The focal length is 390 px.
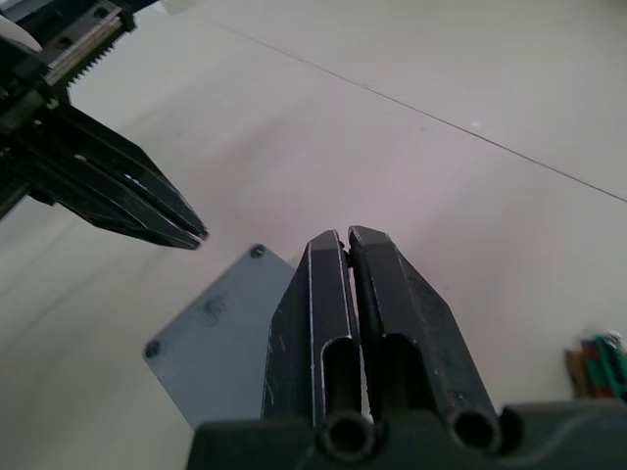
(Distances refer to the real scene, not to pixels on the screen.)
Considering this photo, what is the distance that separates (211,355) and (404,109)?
24.5 cm

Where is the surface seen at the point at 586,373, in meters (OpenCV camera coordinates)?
(0.114, 0.059, 0.157)

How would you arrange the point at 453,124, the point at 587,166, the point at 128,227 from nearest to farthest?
the point at 128,227 < the point at 587,166 < the point at 453,124

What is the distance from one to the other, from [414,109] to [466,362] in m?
0.281

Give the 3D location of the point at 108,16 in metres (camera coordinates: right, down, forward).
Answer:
(-0.077, -0.081, 0.143)

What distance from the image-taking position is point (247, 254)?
0.172m

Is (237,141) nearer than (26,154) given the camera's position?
No

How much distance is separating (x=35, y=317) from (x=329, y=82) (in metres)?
0.298

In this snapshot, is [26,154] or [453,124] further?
[453,124]

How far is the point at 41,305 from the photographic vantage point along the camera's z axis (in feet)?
0.852

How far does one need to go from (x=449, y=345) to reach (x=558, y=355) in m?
0.148

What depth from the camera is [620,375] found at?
14.9cm

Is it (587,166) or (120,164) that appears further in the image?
(587,166)

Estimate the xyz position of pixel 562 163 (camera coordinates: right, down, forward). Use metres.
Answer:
(0.160, -0.044, 0.243)

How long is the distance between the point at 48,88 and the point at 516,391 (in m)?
0.220

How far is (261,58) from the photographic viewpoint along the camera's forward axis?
0.410 m

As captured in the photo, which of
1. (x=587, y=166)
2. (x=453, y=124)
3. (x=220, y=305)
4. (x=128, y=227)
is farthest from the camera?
(x=453, y=124)

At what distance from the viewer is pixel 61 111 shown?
0.137m

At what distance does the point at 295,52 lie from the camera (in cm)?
40.2

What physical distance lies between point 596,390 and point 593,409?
5.18 inches

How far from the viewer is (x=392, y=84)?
1.090ft

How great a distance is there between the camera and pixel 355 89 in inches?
13.30

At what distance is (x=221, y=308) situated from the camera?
158 millimetres
